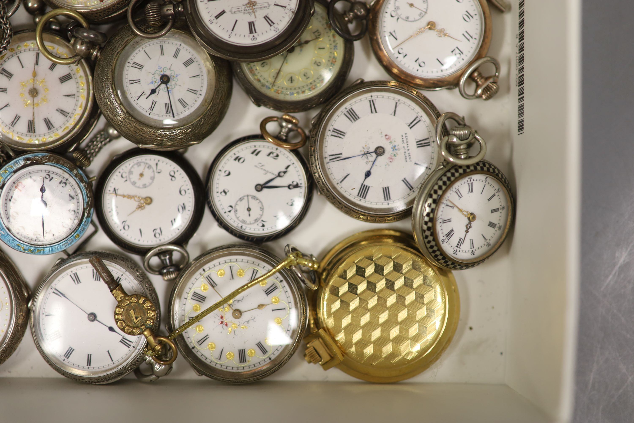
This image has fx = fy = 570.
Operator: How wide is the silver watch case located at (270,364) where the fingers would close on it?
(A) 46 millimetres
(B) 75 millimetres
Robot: A
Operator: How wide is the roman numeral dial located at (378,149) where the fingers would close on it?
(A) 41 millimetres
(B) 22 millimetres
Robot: A
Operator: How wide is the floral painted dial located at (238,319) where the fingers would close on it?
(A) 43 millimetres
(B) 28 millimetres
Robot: A
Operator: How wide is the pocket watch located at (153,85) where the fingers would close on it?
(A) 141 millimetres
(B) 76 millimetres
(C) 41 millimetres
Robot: C
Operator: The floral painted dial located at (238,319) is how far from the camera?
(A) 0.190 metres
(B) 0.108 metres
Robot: A
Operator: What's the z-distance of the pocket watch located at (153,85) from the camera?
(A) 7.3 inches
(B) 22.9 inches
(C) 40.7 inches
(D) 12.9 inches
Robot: A
